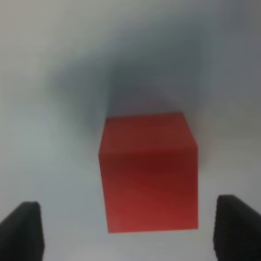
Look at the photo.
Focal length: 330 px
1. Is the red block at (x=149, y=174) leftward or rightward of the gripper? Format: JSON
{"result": "right"}
